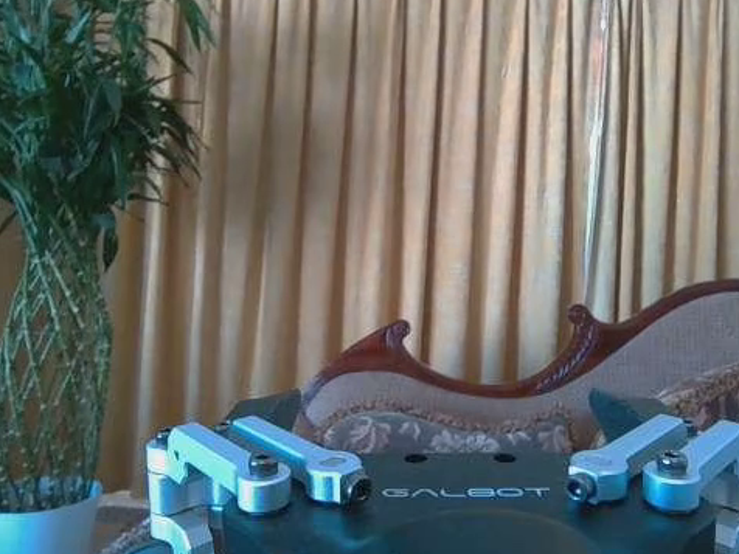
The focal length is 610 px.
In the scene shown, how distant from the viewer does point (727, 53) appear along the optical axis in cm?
233.1

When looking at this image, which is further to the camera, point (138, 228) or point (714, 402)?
point (138, 228)

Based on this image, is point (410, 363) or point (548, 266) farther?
point (548, 266)

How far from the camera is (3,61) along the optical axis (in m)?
1.755

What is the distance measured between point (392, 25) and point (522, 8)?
529 millimetres

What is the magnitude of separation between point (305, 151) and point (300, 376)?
0.910 meters

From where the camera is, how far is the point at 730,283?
1825 mm

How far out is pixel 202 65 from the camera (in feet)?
8.224

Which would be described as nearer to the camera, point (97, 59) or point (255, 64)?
point (97, 59)

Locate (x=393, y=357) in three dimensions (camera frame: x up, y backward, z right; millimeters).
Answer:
(-252, -1920, 77)

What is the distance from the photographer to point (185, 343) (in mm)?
2534

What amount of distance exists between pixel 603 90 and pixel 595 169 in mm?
319

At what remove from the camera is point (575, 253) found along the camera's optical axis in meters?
2.364

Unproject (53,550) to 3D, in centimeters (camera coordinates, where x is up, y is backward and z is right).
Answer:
(-77.3, -180.8, -89.0)

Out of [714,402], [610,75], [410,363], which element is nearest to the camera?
[714,402]

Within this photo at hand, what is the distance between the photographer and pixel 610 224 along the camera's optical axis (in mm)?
2349

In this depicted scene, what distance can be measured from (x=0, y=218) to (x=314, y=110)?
52.56 inches

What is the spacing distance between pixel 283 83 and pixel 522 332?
54.81 inches

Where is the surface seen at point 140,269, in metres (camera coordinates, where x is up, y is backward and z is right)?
(0.033, -2.551, -0.927)

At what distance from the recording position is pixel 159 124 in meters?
1.862

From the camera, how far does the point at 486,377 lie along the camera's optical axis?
243.0cm

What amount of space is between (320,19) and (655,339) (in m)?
1.761

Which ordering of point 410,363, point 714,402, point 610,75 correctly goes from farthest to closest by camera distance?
point 610,75, point 410,363, point 714,402
